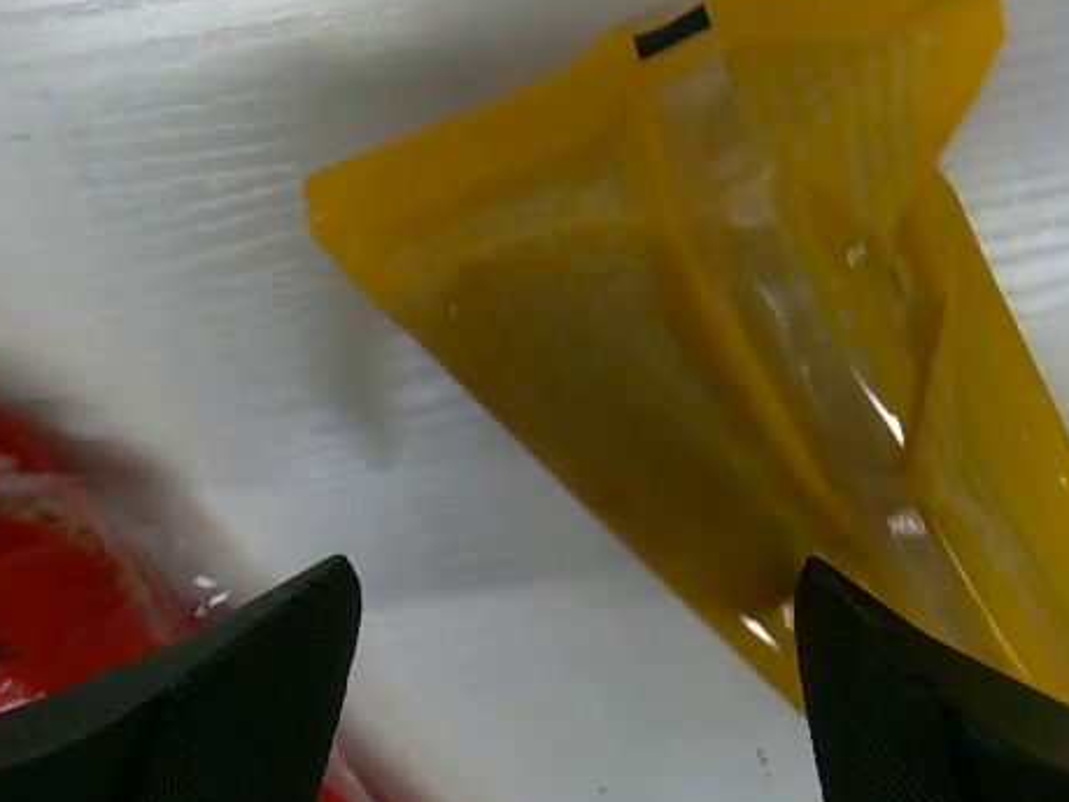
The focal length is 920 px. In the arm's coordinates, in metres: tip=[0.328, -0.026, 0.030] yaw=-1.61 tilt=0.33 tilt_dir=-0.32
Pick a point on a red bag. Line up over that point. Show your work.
Red bag: pixel (3, 577)
Spot straight below the gripper: (563, 486)
Error right in the image ≈ -0.084 m
Error up in the image ≈ 0.008 m, ignoring height (the point only appears below the landing spot because of the viewpoint)
Image right, in the arm's axes = (cos(yaw), sin(yaw)) = (cos(-1.61), sin(-1.61)) = (-0.039, -0.999)
Image up, in the arm's axes = (-sin(yaw), cos(yaw)) = (0.999, -0.039)
Move = error right * image right + error up * image up = -0.084 * (-0.039, -0.999) + 0.008 * (0.999, -0.039) = (0.011, 0.084) m
New position = tip + move = (0.328, -0.026) + (0.011, 0.084) = (0.339, 0.058) m
Distance to move = sqrt(0.011^2 + 0.084^2) = 0.085 m
Lined up to begin with (within 0.02 m)? 0.085 >= 0.02, so no
